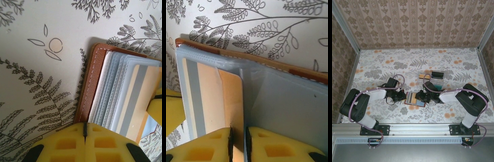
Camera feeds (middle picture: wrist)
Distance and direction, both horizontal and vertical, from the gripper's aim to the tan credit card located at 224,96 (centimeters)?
0.9 centimeters left / 1.9 centimeters up
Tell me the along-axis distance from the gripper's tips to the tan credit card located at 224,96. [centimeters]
0.9 centimeters
